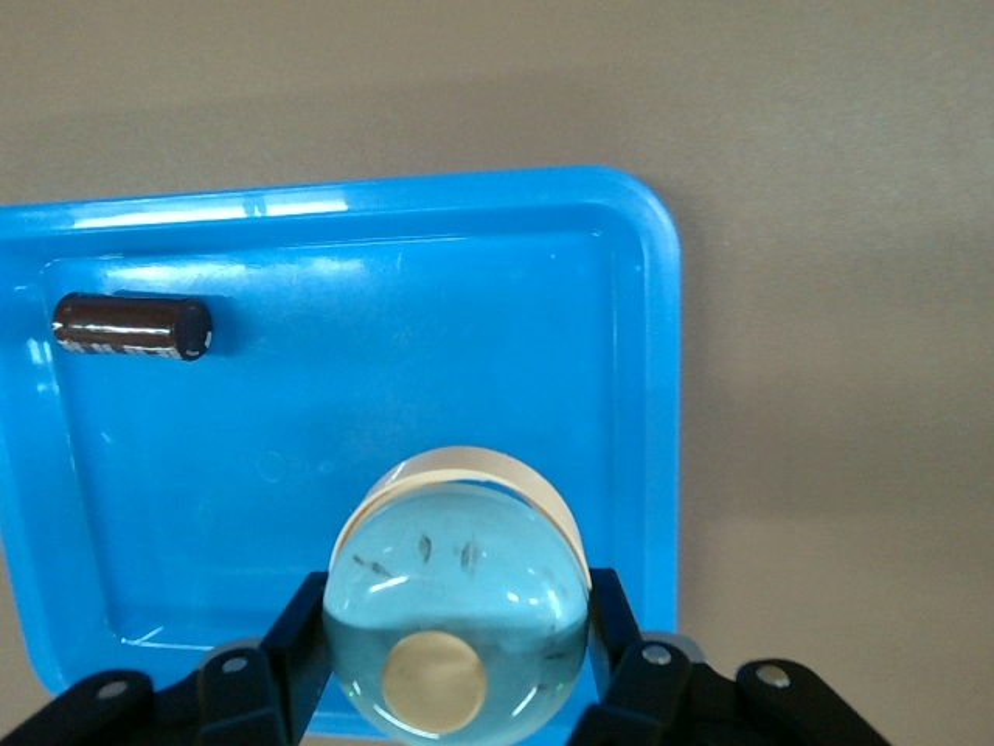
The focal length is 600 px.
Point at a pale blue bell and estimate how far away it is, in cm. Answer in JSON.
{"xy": [458, 614], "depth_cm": 11.2}
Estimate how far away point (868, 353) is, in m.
0.258
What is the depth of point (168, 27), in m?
0.269
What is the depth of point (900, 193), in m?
0.244
